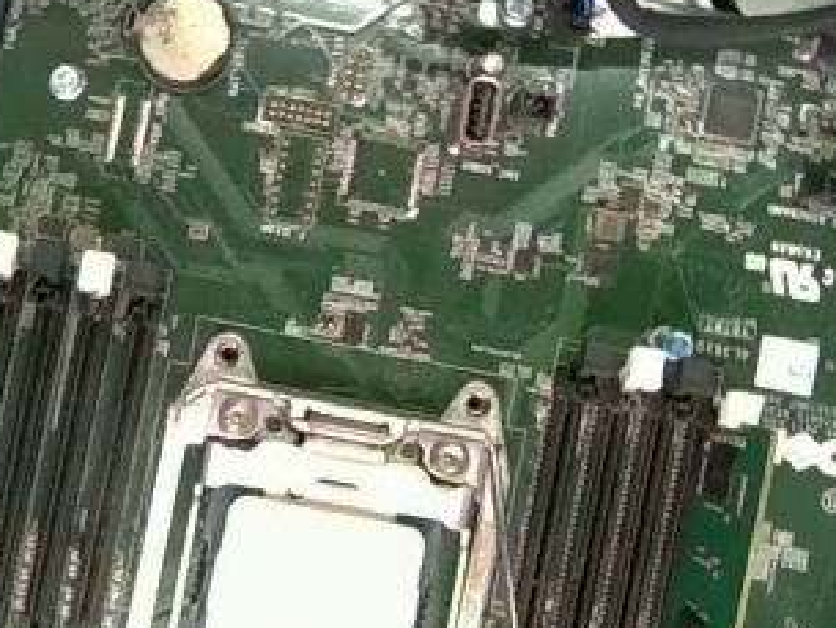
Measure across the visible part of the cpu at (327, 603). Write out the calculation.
Physical size ≈ 4.5 cm
Edges: (208, 582), (416, 619)
Size in the image = √((416 − 208)² + (619 − 582)²) = 211 px
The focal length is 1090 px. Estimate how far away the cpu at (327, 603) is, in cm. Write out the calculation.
Depth = focal length × physical size / size in the image = 1090 × 4.5 / 211 = 23.2 cm
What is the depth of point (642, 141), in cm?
24.1
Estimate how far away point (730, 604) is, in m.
0.209
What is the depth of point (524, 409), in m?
0.239
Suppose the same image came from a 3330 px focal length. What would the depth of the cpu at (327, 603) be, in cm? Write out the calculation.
Depth = focal length × physical size / size in the image = 3330 × 4.5 / 211 = 71.0 cm
